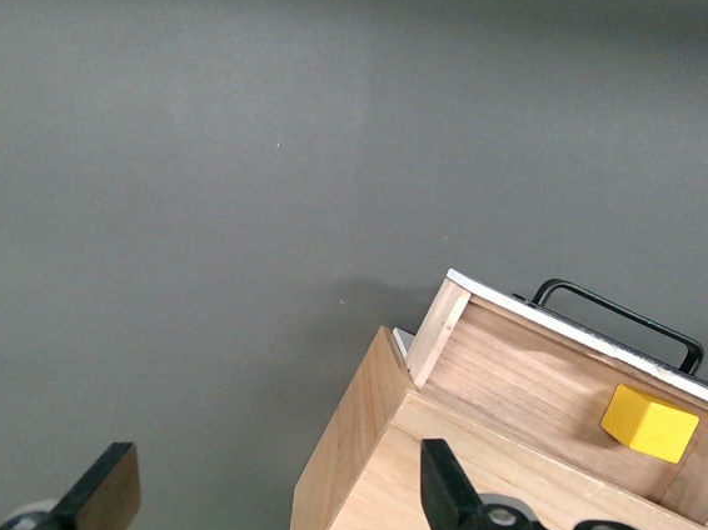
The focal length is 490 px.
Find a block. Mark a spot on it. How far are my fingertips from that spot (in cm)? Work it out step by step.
Where the fingertips would meet: pixel (281, 472), depth ≈ 16.4 cm
Block: pixel (646, 421), depth ≈ 43.7 cm
Forward = object depth - fingertip depth = 43.7 - 16.4 = 27.3 cm
Right of the fingertips ≈ 31.4 cm
Down from the fingertips ≈ 5.9 cm
Total distance = √(forward² + right² + down²) = √(27.3² + 31.4² + 5.9²) = 42.0 cm
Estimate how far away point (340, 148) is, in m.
0.566
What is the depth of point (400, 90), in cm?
55.1
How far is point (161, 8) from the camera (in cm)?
54.2
